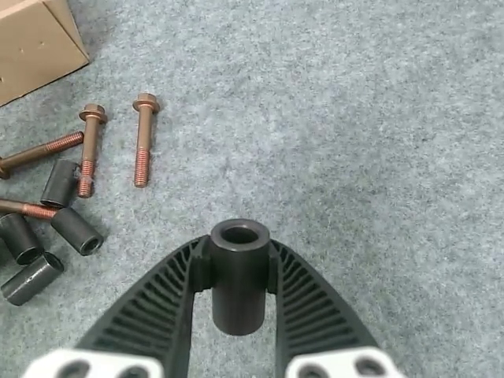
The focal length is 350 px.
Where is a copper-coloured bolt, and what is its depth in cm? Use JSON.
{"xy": [146, 104], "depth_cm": 28.0}
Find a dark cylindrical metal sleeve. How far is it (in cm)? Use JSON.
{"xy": [231, 311], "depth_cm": 12.8}
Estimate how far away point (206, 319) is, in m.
0.23
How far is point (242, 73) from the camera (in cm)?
29.8
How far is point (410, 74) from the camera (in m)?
0.28
